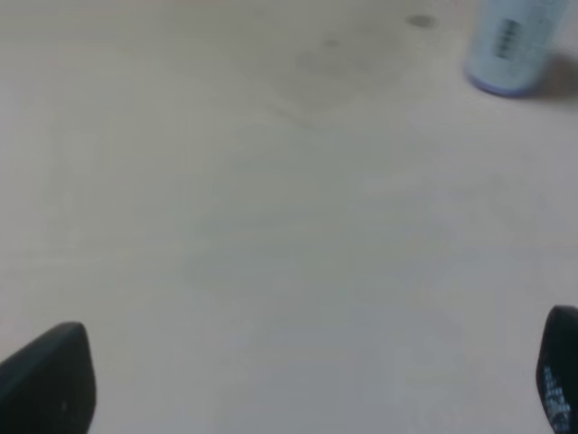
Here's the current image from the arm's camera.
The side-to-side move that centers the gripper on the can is 17 cm to the right.
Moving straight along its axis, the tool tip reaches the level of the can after 35 cm.
